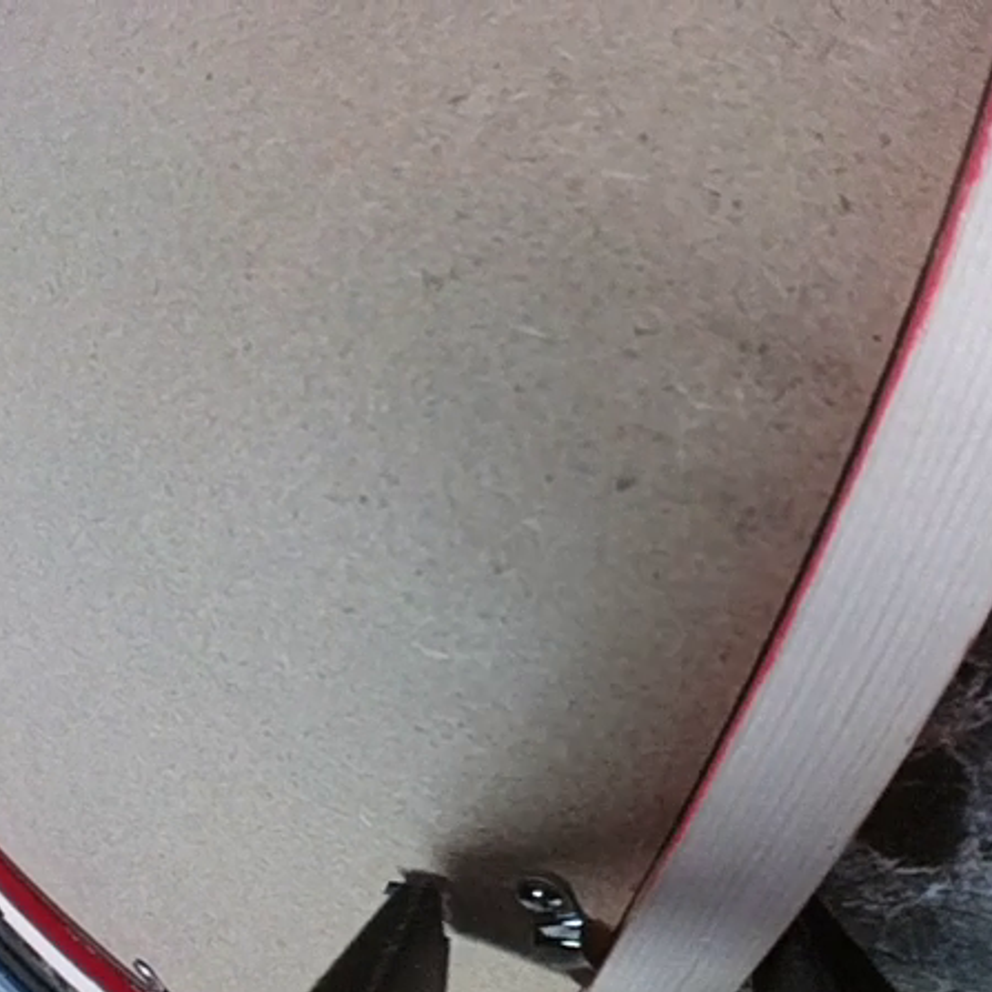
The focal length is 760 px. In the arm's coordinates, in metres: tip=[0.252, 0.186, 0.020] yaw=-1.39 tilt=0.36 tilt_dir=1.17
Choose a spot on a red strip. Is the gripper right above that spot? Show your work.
Red strip: at (89, 955)
Where the gripper would land: (605, 912)
Offset right in the image ≈ -0.141 m
Offset up in the image ≈ -0.072 m
Image right, in the arm's axes = (cos(yaw), sin(yaw)) = (cos(-1.39), sin(-1.39)) = (0.180, -0.984)
Image up, in the arm's axes = (-sin(yaw), cos(yaw)) = (0.984, 0.180)
Move = offset right × image right + offset up × image up = -0.141 × (0.180, -0.984) + (-0.072) × (0.984, 0.180) = (-0.096, 0.126) m
New position = tip + move = (0.252, 0.186) + (-0.096, 0.126) = (0.156, 0.312) m
Distance to move = √((-0.096)² + 0.126²) = 0.158 m
Lined up (within 0.02 m)? 0.158 ≥ 0.02, so no
